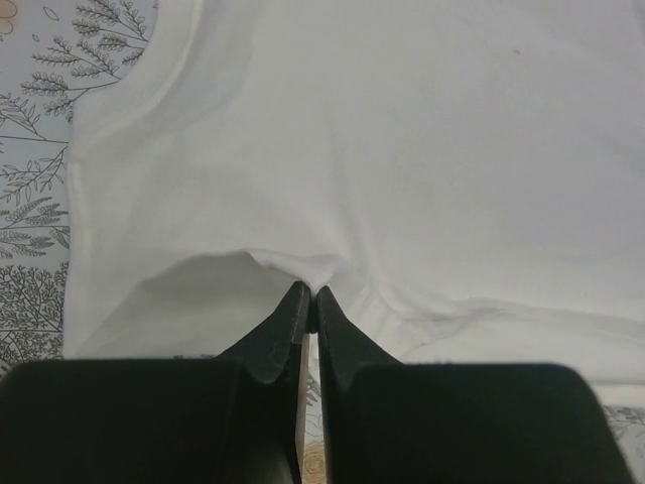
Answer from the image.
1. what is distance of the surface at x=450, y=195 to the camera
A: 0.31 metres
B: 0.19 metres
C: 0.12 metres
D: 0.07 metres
A: 0.31 metres
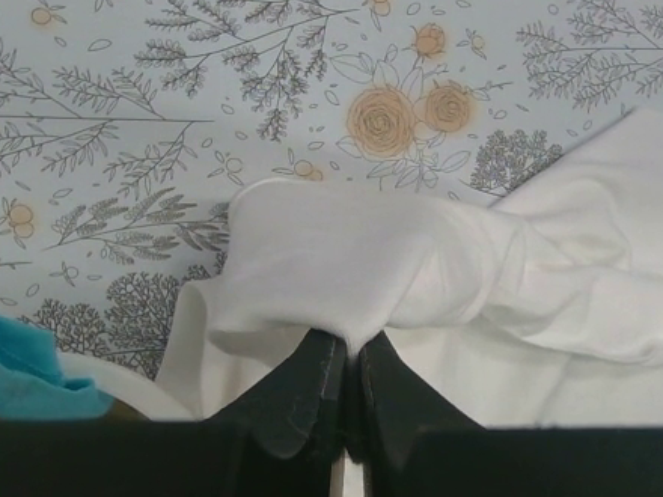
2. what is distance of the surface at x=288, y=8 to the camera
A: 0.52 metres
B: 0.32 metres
B: 0.32 metres
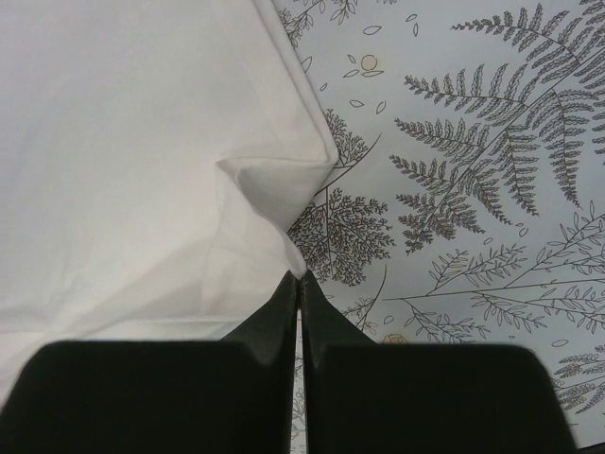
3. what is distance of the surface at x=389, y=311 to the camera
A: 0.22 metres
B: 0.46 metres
A: 0.22 metres
